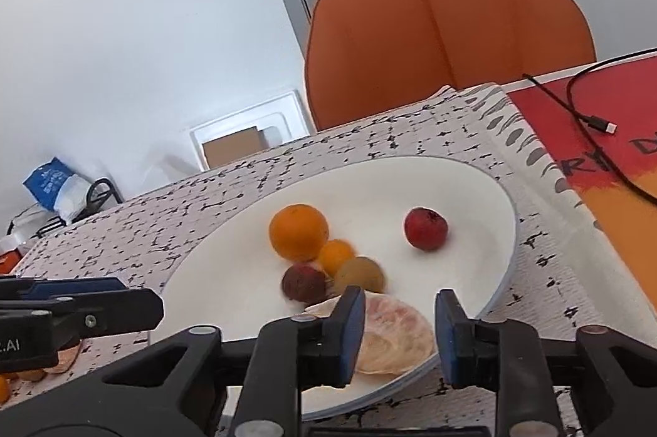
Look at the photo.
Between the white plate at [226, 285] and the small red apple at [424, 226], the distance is 130 mm.
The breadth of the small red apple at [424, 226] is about 25 mm.
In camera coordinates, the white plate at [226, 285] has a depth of 276 mm.
